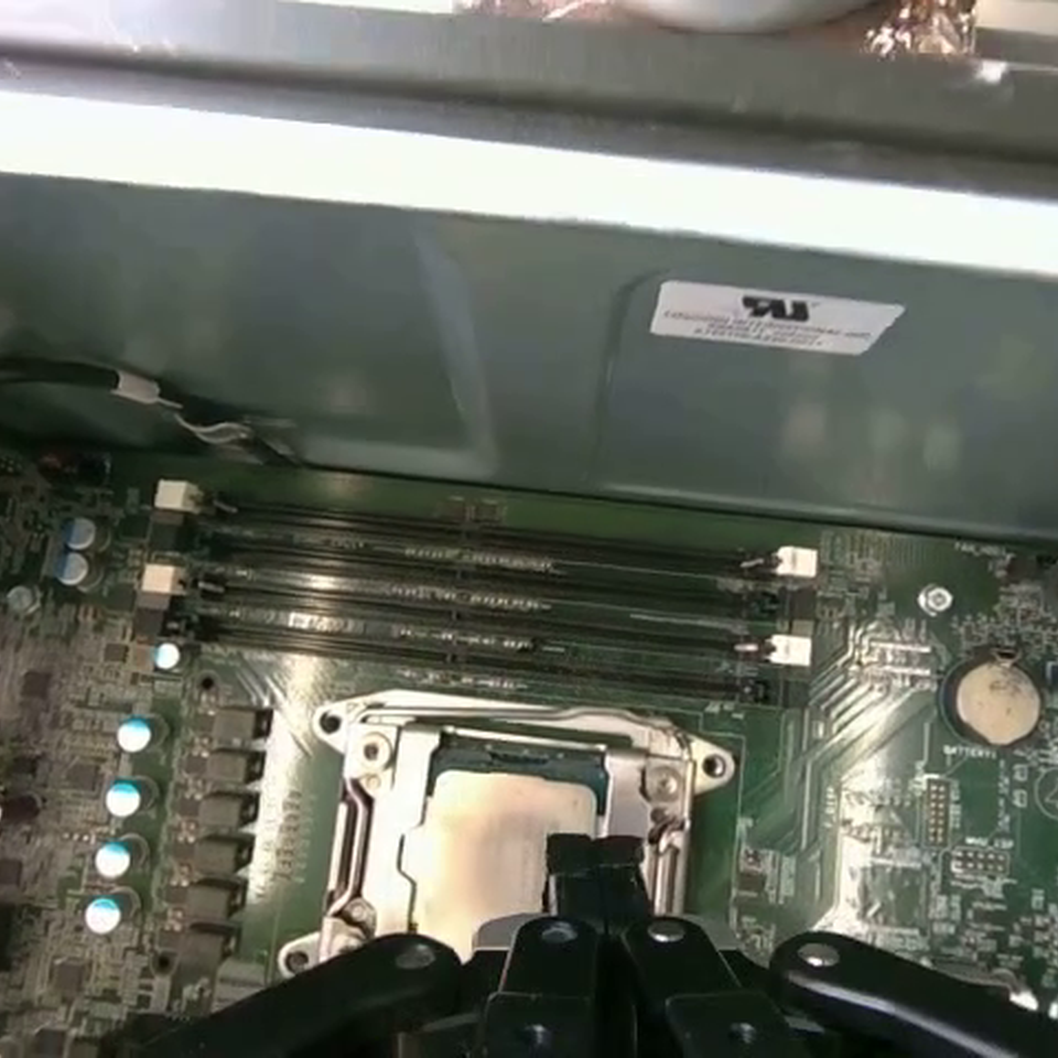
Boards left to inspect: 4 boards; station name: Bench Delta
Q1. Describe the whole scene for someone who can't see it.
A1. The view looks down into a grey metal computer case with a green motherboard inside. A processor sits in a silver metal frame below a row of long black slots, and a round silver battery is off to the right. A black two-fingered gripper reaches in from the bottom of the view, and a white label is stuck to the case wall.

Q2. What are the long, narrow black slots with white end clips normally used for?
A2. Holding computer memory modules

Q3. the coin battery @ (988, 702), width
A3. 2.4 centimetres.

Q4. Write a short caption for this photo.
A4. A black gripper reaches over a green circuit board inside a metal computer case.

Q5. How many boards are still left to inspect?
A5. There are 4 boards left to inspect.

Q6. What's the camera depth reading for the coin battery @ (988, 702)?
A6. 20.9 centimetres.

